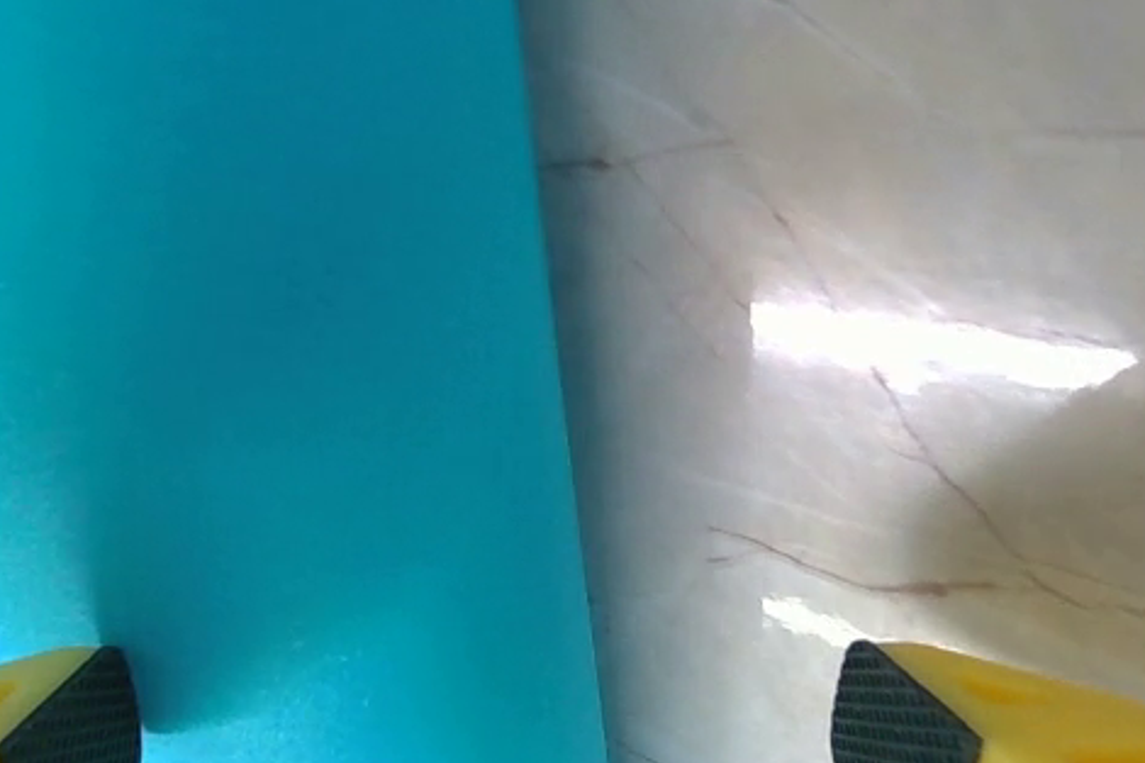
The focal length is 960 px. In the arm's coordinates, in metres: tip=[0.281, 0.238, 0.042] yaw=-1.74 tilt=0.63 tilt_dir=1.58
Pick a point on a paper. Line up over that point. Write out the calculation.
Paper: pixel (115, 230)
Going straight down, the gripper lands at: (512, 659)
Gap right in the picture ≈ -0.031 m
Gap up in the picture ≈ 0.044 m
Picture right, in the arm's axes = (cos(yaw), sin(yaw)) = (cos(-1.74), sin(-1.74)) = (-0.168, -0.986)
Picture up, in the arm's axes = (-sin(yaw), cos(yaw)) = (0.986, -0.168)
Move = gap right × picture right + gap up × picture up = -0.031 × (-0.168, -0.986) + 0.044 × (0.986, -0.168) = (0.049, 0.023) m
Goal = tip + move = (0.281, 0.238) + (0.049, 0.023) = (0.330, 0.261) m
Distance to move = √(0.049² + 0.023²) = 0.054 m
Lined up before moving (within 0.02 m)? 0.054 ≥ 0.02, so no
